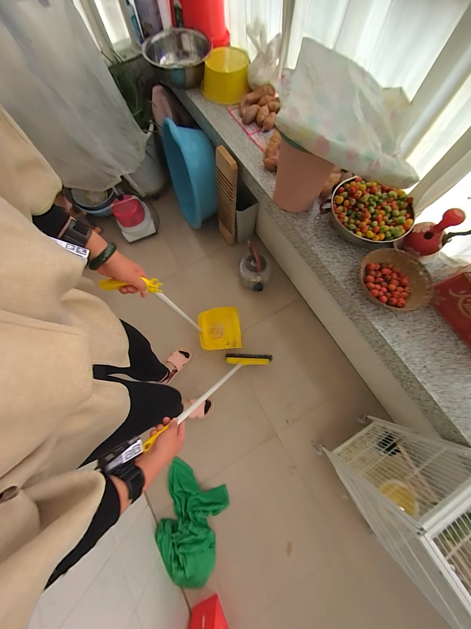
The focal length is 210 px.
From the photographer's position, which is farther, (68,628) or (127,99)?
(127,99)

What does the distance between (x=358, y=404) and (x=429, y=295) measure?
28.87 inches

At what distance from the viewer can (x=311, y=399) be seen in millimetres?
1218

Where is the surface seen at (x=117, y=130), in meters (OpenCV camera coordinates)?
(-0.562, -0.873, 0.975)

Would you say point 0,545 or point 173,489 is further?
point 173,489

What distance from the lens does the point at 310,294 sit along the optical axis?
4.434ft

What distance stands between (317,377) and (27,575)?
4.257 feet

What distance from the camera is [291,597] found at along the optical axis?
0.944m

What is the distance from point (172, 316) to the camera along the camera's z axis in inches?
47.81

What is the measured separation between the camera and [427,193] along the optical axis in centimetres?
70.7

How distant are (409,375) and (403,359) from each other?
0.064 meters

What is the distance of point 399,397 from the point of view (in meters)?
1.036

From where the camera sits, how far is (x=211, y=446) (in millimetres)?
1151

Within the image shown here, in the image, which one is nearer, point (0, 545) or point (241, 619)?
point (0, 545)

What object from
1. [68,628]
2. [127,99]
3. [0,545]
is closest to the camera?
[0,545]

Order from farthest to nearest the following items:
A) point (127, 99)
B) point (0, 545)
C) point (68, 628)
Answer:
point (127, 99)
point (68, 628)
point (0, 545)

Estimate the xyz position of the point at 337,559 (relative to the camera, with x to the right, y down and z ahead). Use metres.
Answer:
(0.484, 1.159, 0.972)

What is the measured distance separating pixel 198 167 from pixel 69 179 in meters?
0.646

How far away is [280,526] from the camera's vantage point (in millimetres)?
1072

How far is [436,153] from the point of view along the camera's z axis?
694mm

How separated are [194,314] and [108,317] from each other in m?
0.993

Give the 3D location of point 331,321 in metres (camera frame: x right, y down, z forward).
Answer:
(0.608, 0.041, 1.300)

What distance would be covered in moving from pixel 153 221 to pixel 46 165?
126.6 cm
